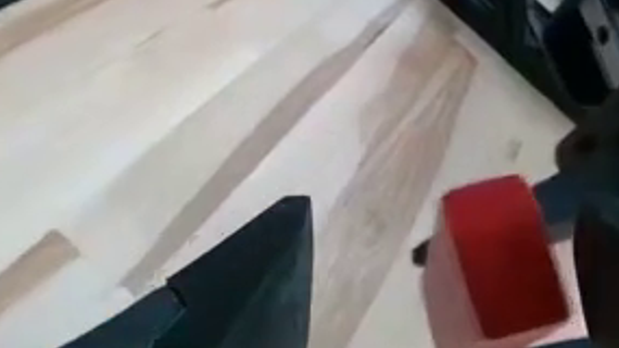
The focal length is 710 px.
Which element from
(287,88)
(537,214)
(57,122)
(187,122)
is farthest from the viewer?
(287,88)

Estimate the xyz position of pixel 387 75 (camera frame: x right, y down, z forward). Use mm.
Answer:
(55, -68, 481)

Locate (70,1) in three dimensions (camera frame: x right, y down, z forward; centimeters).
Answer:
(-12.2, -9.0, 37.0)

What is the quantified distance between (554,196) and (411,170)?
267mm

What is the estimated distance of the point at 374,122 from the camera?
44.6cm

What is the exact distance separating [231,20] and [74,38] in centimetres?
10.1

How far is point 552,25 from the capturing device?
0.231 metres

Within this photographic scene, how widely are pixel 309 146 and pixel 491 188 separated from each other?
292 millimetres

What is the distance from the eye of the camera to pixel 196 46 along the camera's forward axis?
40.1 cm

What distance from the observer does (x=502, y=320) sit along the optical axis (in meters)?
0.106

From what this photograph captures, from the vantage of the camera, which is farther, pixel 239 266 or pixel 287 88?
pixel 287 88

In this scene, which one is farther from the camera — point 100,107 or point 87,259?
point 100,107

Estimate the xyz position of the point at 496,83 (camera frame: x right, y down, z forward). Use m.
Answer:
(0.150, -0.072, 0.552)

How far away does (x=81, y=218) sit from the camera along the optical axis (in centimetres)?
31.0

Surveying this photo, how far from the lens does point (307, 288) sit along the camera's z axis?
0.109 m

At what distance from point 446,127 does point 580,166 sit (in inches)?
11.95

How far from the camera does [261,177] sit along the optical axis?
0.374 meters

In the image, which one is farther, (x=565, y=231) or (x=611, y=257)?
(x=565, y=231)

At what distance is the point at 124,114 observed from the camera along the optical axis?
13.80 inches

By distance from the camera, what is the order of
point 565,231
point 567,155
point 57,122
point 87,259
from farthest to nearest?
1. point 57,122
2. point 87,259
3. point 567,155
4. point 565,231

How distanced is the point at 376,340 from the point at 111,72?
0.186m

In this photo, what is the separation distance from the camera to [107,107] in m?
0.347

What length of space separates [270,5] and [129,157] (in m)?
0.164
